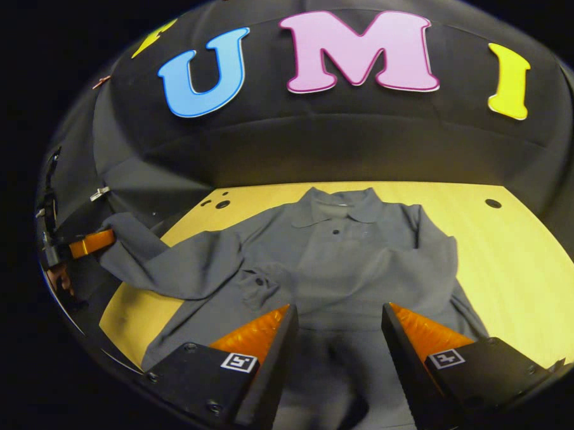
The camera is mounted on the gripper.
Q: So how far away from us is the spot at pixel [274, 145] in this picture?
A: I'd estimate 55.6 cm.
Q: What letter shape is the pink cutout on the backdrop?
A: The letter M
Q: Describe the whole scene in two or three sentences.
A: A grey long-sleeved collared shirt is spread out on a light wooden tabletop, with one sleeve stretched off to the left near another orange-tipped gripper. Black fabric hangs behind the table, decorated with big colourful letters. Two black and orange gripper fingers reach in from the bottom of the view.
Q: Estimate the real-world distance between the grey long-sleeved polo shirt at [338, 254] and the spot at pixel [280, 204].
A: About 27.4 cm apart.
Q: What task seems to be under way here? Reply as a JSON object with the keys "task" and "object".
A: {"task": "folding or arranging clothing", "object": "long-sleeved shirt"}
